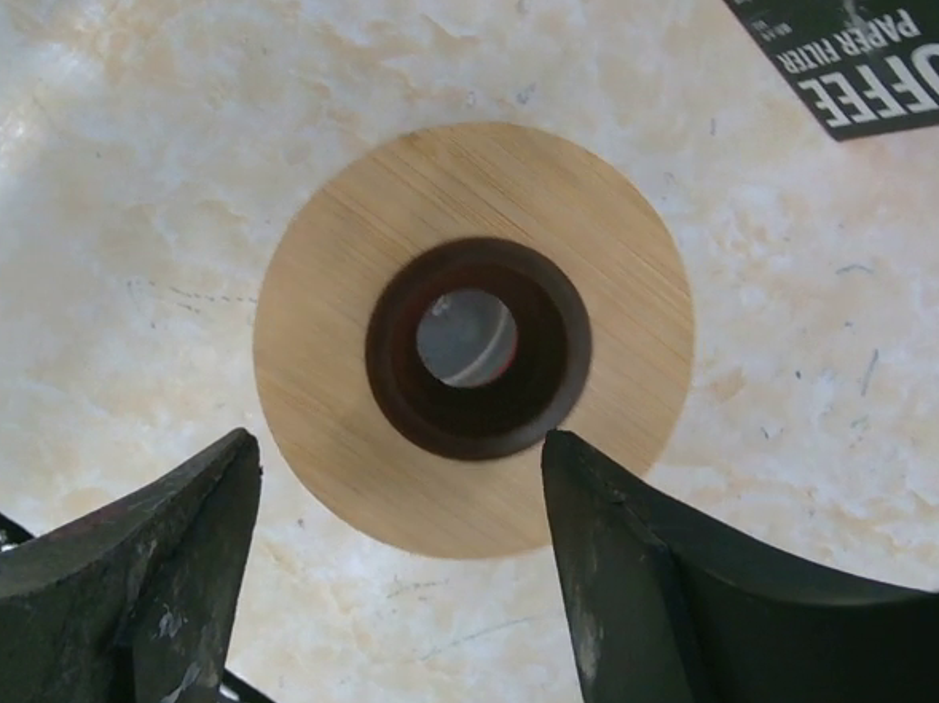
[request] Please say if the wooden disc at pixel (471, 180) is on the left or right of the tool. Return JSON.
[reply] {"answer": "right"}
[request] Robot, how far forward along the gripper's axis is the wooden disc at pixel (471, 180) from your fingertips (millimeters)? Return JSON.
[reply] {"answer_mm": 66}
